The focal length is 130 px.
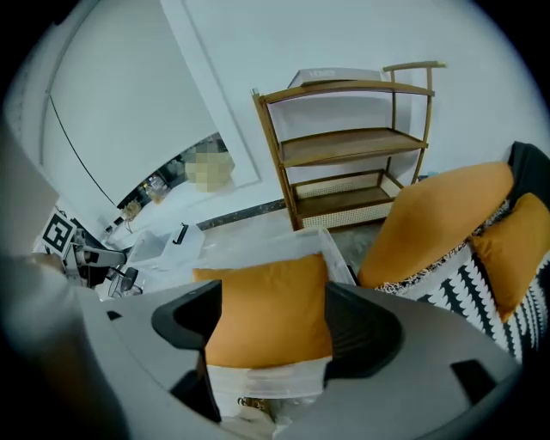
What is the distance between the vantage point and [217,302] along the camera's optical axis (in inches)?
2.85

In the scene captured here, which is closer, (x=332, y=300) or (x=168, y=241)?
(x=332, y=300)

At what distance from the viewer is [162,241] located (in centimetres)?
110.8

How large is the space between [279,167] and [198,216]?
826 mm

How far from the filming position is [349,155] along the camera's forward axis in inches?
15.32

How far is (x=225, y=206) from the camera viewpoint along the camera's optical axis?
2.986ft

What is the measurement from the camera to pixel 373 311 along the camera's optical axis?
0.126 ft

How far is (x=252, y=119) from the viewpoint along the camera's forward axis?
0.54m

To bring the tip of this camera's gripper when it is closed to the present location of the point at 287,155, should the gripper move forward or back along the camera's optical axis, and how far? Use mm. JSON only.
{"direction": "forward", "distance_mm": 387}

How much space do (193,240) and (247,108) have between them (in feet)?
2.99

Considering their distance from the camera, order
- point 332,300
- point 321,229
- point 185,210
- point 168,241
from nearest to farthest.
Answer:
point 332,300
point 321,229
point 168,241
point 185,210

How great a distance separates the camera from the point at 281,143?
24.70 inches

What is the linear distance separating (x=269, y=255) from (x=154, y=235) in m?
1.30

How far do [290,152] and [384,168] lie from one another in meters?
0.67

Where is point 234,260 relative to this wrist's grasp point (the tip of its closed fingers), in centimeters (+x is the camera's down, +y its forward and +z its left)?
(11.9, 37.5, 14.6)

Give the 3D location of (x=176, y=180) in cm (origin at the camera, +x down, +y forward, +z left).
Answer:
(-34.7, 103.7, 91.0)

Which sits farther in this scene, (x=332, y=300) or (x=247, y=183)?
(x=247, y=183)

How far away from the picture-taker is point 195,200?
85.1 centimetres

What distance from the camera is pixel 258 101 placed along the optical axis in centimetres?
30.3

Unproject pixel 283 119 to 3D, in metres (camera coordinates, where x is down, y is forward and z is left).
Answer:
(-0.483, 0.552, -0.049)

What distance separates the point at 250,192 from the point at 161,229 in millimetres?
988

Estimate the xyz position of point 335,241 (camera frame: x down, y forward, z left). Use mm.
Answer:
(136, 657, -337)

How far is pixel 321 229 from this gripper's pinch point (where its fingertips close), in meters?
0.34

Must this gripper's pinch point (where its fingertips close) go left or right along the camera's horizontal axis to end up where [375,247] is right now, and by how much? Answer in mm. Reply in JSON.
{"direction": "right", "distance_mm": 215}

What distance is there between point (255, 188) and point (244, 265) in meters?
0.49

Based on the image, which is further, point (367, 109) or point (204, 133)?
point (204, 133)

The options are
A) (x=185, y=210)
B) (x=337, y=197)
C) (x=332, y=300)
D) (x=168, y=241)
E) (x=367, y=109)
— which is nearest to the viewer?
(x=332, y=300)
